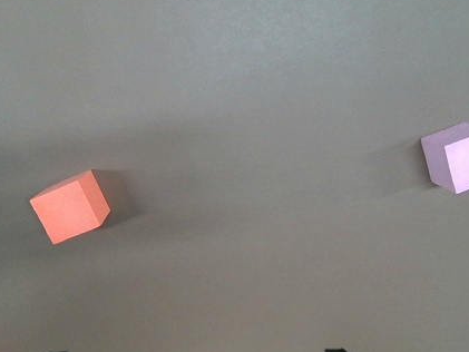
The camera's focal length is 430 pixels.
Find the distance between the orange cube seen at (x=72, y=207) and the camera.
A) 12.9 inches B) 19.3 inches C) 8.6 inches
B

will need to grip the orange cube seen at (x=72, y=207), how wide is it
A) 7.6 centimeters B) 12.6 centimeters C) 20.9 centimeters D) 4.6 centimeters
A

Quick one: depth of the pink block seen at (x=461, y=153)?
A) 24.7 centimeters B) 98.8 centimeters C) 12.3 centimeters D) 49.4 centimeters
D

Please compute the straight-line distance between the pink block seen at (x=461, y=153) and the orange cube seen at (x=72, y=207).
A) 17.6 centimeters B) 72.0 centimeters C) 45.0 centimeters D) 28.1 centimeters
C

